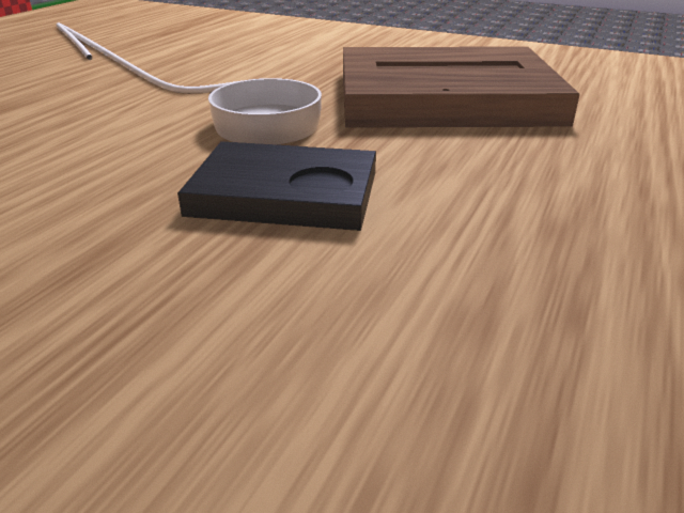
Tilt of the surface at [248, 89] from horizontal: 88°
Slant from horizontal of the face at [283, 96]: 83°
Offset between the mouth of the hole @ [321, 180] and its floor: 4 mm
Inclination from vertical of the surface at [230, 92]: 2°
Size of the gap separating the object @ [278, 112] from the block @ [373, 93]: 17 mm
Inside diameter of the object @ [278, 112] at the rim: 75 mm
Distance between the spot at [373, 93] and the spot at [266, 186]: 140 mm
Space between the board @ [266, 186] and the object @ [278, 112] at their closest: 29 mm
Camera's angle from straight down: 57°
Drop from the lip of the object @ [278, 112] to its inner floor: 19 mm
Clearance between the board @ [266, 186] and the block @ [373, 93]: 72 mm
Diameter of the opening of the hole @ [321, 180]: 35 mm
